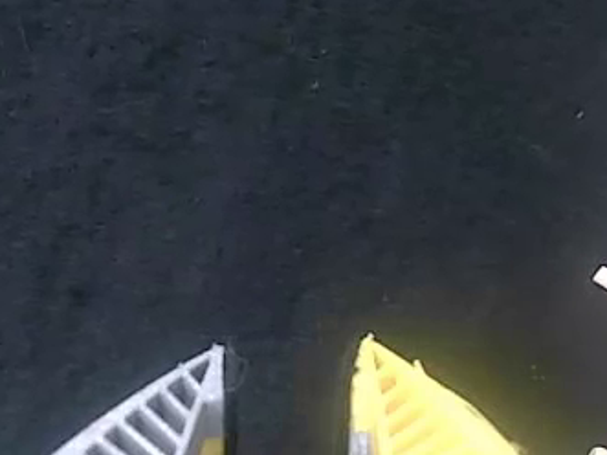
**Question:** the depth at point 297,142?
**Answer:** 208mm

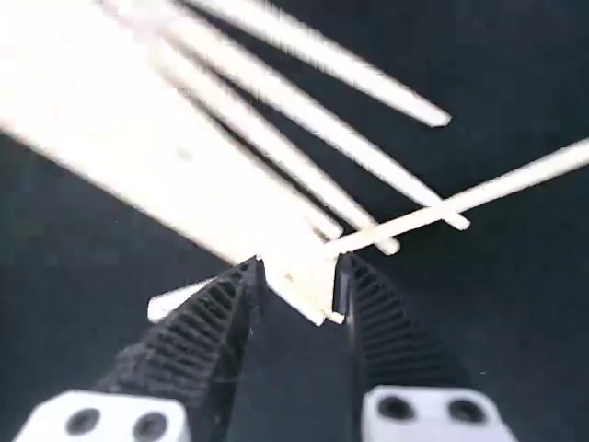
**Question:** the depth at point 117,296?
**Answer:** 164mm

